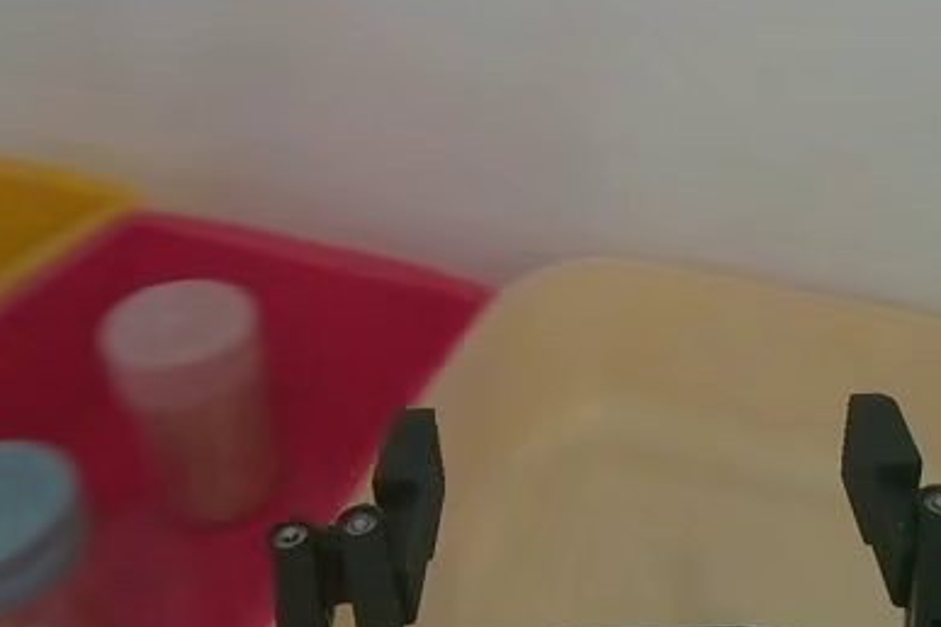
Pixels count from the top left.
Could you estimate how far the pink-lidded jar at (181,348) is from the camera, in cm? Format: JSON
=> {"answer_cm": 32.0}
What does the pink-lidded jar at (181,348) measure lengthwise, in cm? Format: JSON
=> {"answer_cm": 9.0}
